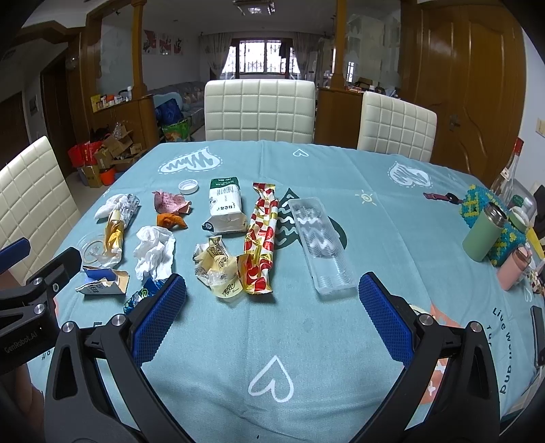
From where the picture was taken, the red-gold wrapper at [261, 239] is about 279 mm away.
Of the spot at pixel [298, 266] and the spot at pixel [252, 293], the one farther from the camera is the spot at pixel [298, 266].
Judging by eye, the tabletop at [307, 327] is 200 mm from the camera.
In camera coordinates, the spot at pixel [217, 100] has a depth of 636 mm.
